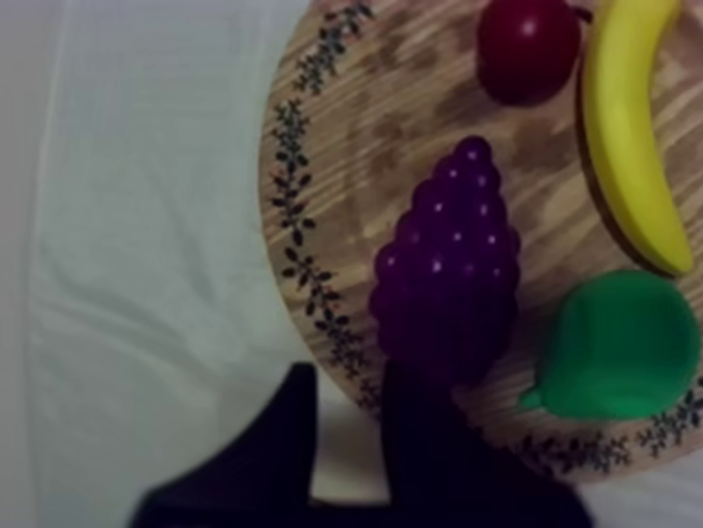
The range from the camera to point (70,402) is 41.0 cm.
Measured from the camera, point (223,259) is 33.9 cm away.
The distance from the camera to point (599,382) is 20.5 cm.
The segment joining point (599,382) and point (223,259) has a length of 23.3 cm.
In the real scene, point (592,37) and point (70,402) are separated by 45.9 cm, point to point.
